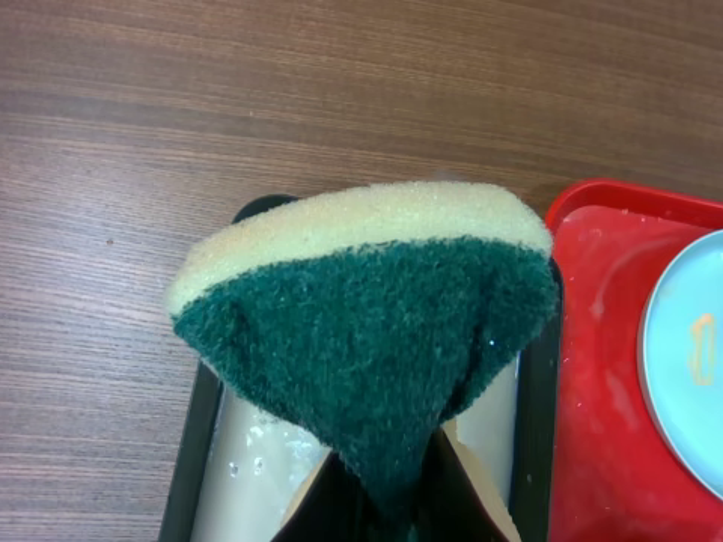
versus the red tray near (x=627, y=494), is the sponge farther or closer in camera depth? -> Closer
Relative to the red tray near (x=627, y=494), which way is the sponge in the photo: right or left? -> Left
Given a maximum jaw aperture of 20 mm, is the sponge narrow enough to be grasped between the jaws? -> No
Should the sponge go down or up in the frame in order to reach the red tray near (x=627, y=494)? -> Down
